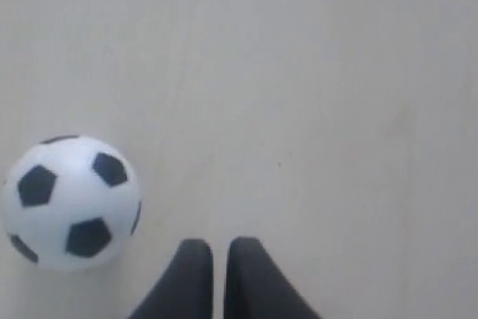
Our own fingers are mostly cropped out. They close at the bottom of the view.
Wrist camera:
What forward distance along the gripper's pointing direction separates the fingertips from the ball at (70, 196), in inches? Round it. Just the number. 1
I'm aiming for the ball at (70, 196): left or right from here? left
